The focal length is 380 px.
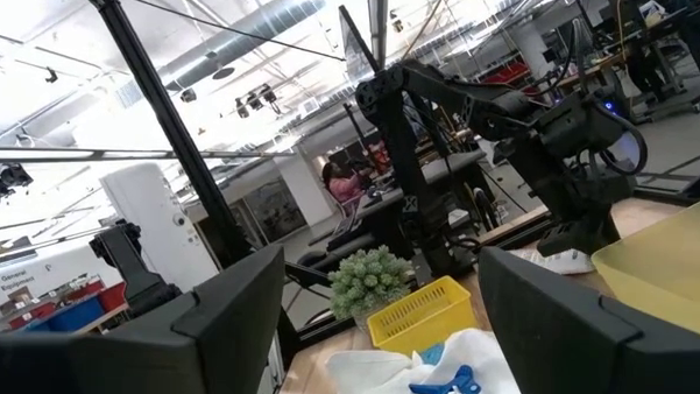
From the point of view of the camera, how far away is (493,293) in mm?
97

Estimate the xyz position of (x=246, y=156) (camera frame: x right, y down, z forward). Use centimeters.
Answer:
(-136.1, -52.6, 496.8)

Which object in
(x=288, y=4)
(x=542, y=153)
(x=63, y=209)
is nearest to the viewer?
(x=542, y=153)

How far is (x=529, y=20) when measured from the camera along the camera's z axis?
15.066 feet

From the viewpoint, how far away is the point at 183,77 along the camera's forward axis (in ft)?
11.911

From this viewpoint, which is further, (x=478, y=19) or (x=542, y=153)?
(x=478, y=19)

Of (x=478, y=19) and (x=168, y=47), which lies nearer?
(x=168, y=47)

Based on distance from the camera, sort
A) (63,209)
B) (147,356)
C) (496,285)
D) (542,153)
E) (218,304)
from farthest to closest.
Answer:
(63,209), (542,153), (496,285), (218,304), (147,356)

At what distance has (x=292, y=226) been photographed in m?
5.000

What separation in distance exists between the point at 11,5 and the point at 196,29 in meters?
1.421

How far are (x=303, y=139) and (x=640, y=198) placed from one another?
15.011ft

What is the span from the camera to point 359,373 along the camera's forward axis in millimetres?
458

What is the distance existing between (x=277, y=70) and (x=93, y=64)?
210.0 centimetres

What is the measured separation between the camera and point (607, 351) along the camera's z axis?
0.200ft

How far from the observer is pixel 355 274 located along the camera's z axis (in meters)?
0.655

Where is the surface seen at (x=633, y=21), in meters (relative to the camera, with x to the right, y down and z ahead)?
(2.794, -1.731, 3.724)

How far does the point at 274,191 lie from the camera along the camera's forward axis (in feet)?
16.382

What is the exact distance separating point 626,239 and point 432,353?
0.883 ft

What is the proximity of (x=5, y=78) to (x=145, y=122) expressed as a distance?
3.667 ft

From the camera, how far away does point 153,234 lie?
3.608 meters

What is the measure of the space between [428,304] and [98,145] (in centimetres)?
417.6

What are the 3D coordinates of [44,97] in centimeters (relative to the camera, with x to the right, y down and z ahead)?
(-272.7, -88.9, 334.3)

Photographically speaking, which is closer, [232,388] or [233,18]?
[232,388]
